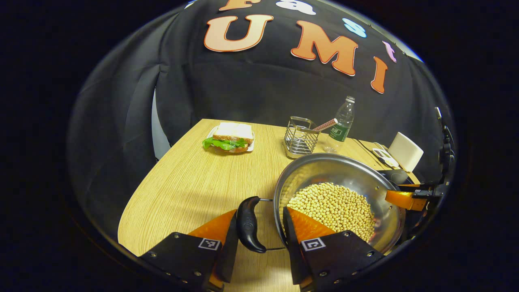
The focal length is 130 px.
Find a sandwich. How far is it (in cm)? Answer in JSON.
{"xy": [233, 137], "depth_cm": 32.9}
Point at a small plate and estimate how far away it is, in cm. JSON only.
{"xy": [251, 146], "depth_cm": 36.9}
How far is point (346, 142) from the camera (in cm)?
52.2
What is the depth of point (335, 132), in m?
0.384
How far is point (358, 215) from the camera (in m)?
0.168
